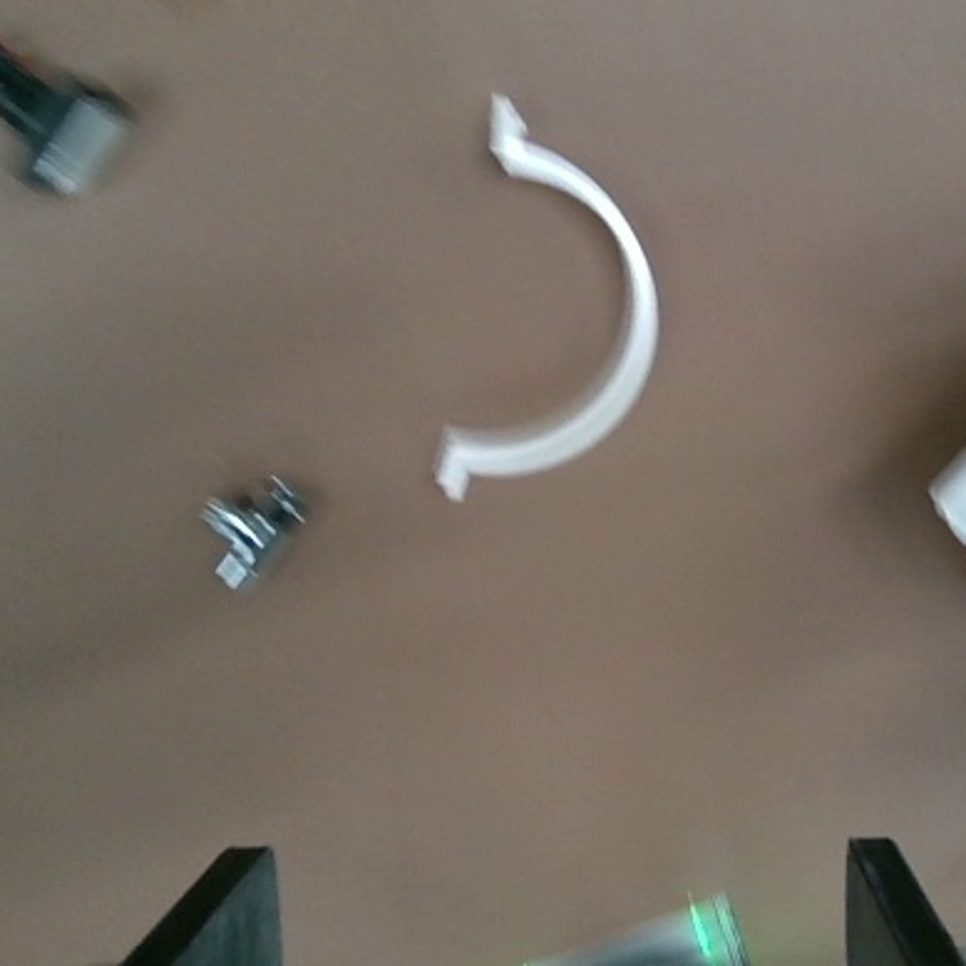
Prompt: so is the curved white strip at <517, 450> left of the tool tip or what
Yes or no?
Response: Yes.

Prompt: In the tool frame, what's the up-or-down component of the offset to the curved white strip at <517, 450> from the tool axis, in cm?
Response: 5.8 cm up.

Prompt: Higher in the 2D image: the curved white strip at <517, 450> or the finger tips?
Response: The curved white strip at <517, 450>.

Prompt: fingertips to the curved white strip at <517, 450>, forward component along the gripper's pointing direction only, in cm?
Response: 35.0 cm.

